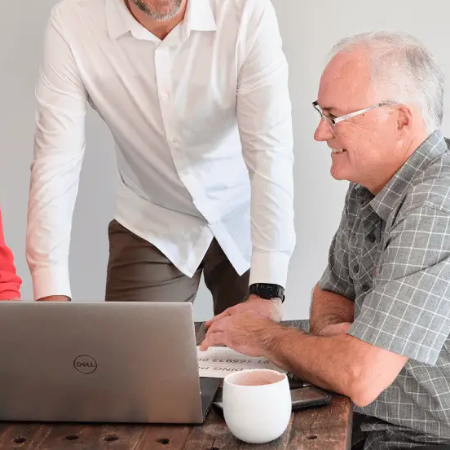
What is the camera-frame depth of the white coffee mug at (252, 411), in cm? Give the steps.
Edges: (256, 369), (256, 443)
Real size across the view ≈ 11.4 cm
Apparent size = 443 - 369 = 74 px
Focal length ≈ 960 px
Depth = focal length · real size / apparent size = 960 · 11.4 / 74 = 147.9 cm
